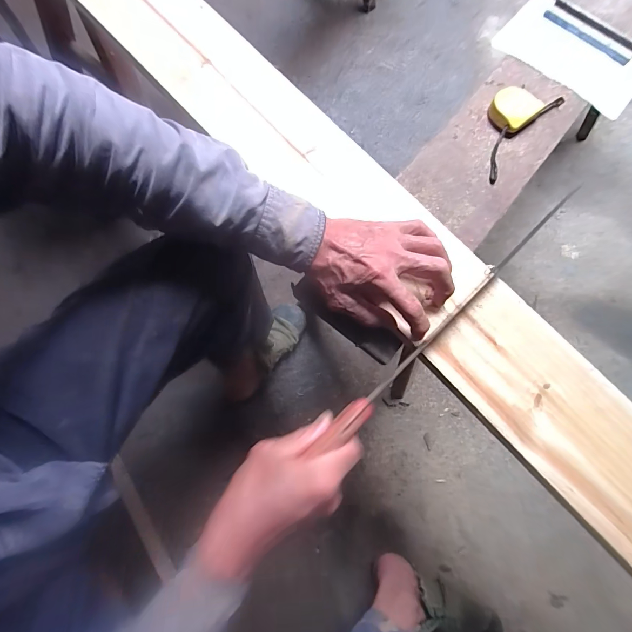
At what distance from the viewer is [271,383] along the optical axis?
33.72 inches

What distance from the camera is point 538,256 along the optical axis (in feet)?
3.17

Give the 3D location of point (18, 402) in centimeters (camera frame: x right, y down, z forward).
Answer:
(-28.3, 8.2, 34.4)

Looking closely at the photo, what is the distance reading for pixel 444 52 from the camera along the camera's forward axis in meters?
1.15

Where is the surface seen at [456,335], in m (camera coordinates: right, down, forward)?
(0.145, 0.020, 0.375)

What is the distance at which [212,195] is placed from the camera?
0.994ft

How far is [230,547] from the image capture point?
264 mm

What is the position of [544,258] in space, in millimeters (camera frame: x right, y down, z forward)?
(612, -154, 967)

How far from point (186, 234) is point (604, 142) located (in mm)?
1335

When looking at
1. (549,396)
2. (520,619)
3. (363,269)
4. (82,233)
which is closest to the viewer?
(363,269)

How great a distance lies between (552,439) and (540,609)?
1.985 ft

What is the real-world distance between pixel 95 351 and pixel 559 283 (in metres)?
1.04

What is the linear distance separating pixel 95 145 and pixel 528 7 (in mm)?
678

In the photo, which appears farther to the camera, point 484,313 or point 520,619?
point 520,619

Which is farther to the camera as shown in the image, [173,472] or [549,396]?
[173,472]

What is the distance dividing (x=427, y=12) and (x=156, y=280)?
1.35 metres

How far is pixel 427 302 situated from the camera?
0.39m

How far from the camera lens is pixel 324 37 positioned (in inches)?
47.50

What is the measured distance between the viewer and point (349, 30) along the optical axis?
1196mm

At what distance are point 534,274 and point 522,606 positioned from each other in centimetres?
74.2

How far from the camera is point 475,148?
47.3 centimetres

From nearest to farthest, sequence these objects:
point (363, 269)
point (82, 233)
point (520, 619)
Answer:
point (363, 269) → point (520, 619) → point (82, 233)

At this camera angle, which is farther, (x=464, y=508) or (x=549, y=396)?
(x=464, y=508)
